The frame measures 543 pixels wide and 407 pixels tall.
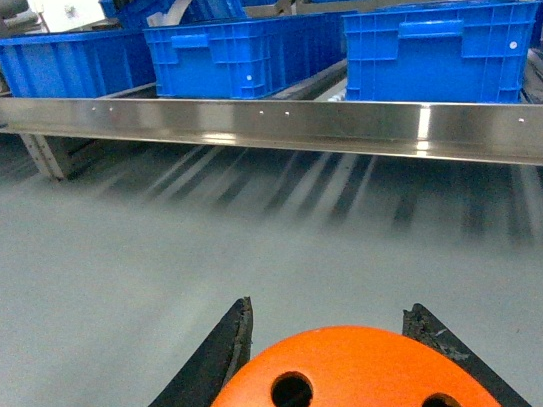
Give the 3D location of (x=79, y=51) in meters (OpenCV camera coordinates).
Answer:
(-0.488, -0.387, 1.022)

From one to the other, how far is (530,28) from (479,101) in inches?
5.38

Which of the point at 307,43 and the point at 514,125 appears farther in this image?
the point at 307,43

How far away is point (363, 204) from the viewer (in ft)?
3.855

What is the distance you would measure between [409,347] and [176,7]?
1.515 m

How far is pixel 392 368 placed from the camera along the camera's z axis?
6.8 centimetres

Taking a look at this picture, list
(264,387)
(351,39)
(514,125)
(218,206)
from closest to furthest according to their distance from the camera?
(264,387)
(514,125)
(351,39)
(218,206)

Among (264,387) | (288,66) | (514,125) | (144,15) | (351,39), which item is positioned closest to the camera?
(264,387)

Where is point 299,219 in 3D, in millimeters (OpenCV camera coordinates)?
(81, 47, 1157)

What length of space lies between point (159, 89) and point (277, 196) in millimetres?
474

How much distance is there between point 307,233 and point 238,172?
467 millimetres

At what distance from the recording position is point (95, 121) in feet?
3.523

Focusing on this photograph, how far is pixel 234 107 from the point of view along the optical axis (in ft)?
2.881

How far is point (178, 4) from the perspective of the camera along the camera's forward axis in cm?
136.9

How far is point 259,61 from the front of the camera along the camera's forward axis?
93.1cm

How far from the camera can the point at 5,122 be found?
124.4 centimetres

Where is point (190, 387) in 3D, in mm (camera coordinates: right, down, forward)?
(-16, 37, 79)

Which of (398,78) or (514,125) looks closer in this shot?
(514,125)

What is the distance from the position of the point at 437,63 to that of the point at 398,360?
77.7cm

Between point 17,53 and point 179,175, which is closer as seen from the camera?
point 17,53

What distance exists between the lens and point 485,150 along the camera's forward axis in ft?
2.342

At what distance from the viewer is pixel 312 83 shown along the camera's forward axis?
98.9 centimetres

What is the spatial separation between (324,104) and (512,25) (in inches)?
13.30
